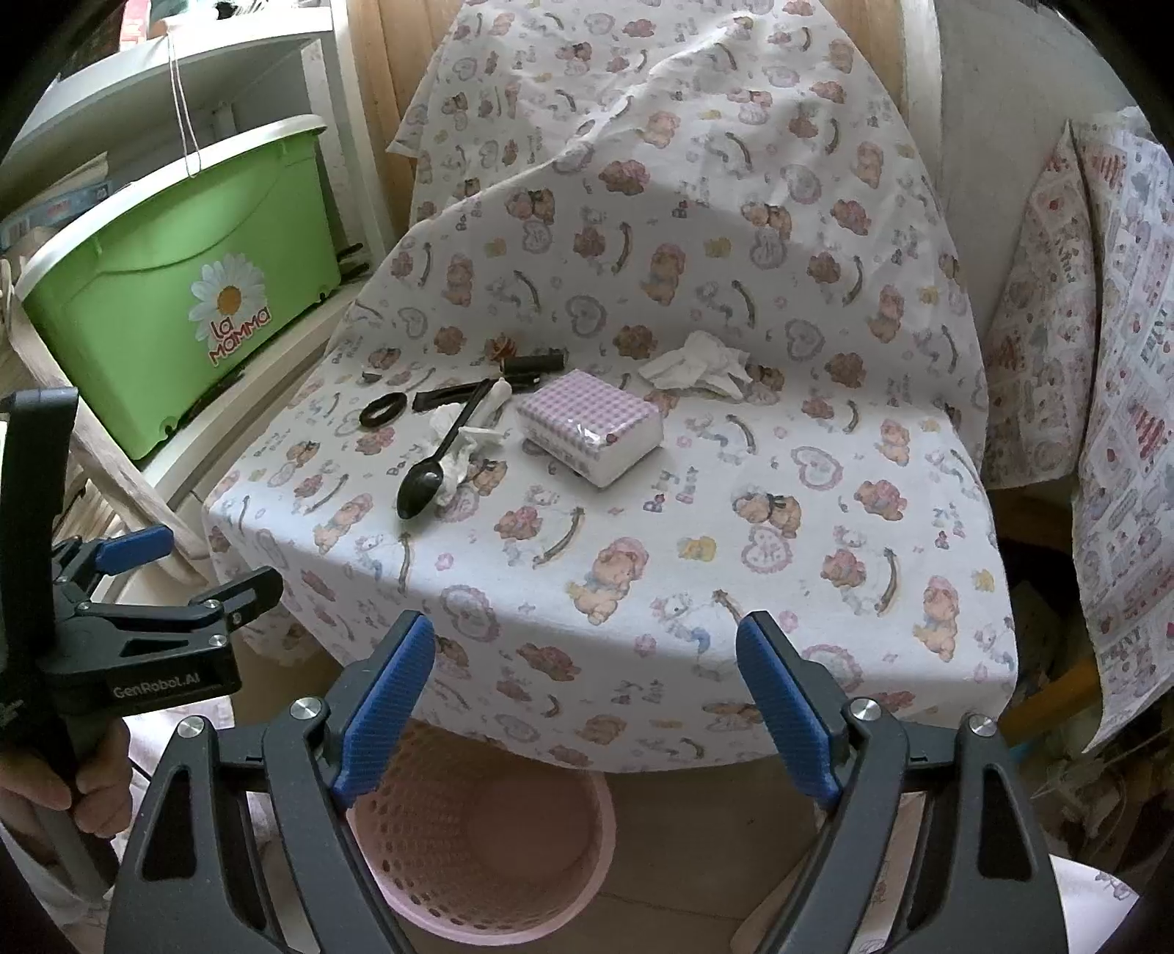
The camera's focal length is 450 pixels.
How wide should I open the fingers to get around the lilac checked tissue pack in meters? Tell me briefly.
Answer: About 0.054 m across.
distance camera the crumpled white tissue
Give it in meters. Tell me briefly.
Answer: The crumpled white tissue sits about 0.266 m away.
